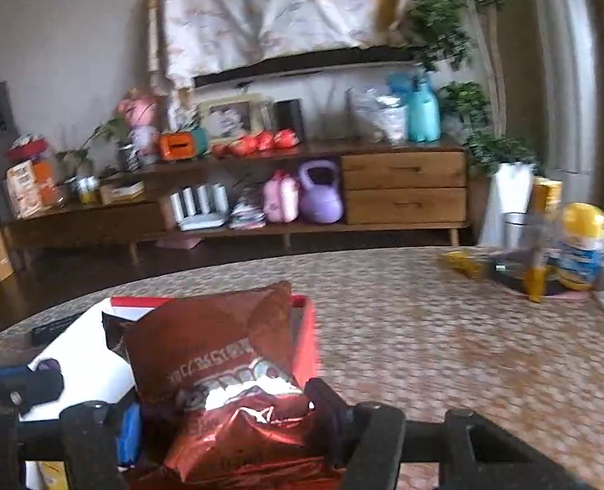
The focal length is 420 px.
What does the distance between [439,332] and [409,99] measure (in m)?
1.368

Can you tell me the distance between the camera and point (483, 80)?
1.569m

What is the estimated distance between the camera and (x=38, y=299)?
1811 mm

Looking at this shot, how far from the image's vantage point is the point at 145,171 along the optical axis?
189.5 centimetres

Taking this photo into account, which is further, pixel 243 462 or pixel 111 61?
pixel 111 61

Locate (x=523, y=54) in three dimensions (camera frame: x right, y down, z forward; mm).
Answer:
(963, -816, 1469)

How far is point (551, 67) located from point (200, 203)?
5.640ft

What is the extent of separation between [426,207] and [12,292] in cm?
217.0

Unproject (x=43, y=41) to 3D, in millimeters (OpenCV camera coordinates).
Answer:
(-1451, -1264, 1930)

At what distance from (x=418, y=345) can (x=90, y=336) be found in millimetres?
341

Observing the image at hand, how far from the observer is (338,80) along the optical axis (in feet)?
6.089

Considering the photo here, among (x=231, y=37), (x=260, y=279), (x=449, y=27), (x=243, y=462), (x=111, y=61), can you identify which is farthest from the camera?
(x=111, y=61)

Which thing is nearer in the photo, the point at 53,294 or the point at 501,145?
the point at 501,145

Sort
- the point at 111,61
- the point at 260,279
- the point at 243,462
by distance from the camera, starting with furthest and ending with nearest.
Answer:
the point at 111,61 > the point at 260,279 > the point at 243,462

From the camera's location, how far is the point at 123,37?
1.879m

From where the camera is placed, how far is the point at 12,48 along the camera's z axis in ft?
6.417

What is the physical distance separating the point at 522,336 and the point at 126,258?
2.078 meters

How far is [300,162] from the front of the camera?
5.854 ft

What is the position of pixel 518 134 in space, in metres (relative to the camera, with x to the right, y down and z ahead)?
(0.950, -0.492, 1.608)

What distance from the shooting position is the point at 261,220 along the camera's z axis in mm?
1846

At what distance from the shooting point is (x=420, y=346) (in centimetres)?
43.7

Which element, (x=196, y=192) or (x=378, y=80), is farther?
(x=196, y=192)

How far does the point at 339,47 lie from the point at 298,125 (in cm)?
41.7
